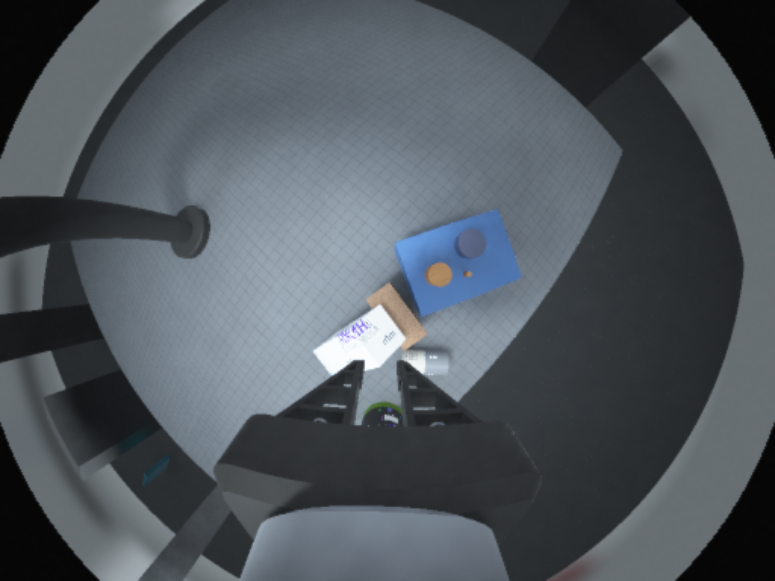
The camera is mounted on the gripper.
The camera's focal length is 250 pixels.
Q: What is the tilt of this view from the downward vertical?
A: 3°.
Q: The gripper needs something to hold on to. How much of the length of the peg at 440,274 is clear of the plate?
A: 3 centimetres.
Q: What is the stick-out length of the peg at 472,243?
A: 2 centimetres.
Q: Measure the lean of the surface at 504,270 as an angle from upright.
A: 90°.
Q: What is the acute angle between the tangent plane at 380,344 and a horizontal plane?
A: 44°.
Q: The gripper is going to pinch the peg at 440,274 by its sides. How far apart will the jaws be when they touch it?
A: 2 centimetres.
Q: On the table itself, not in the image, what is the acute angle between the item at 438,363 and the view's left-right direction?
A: 3°.
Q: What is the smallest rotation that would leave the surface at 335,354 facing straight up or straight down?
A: 46°.
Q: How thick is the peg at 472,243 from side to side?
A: 3 centimetres.
